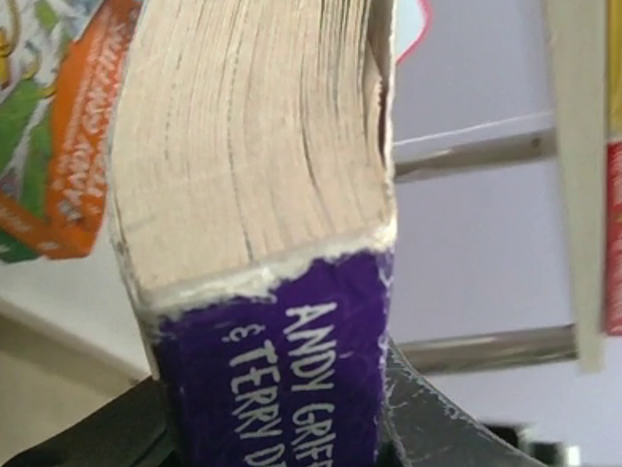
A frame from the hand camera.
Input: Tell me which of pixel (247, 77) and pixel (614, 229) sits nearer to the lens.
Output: Pixel (247, 77).
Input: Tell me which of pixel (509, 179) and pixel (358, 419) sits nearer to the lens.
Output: Pixel (358, 419).
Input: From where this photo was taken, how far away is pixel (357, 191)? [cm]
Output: 6.1 centimetres.
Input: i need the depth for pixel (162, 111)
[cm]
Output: 6.5 centimetres.
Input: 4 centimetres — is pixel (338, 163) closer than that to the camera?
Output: No.
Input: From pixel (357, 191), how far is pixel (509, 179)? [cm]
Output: 89.3 centimetres.
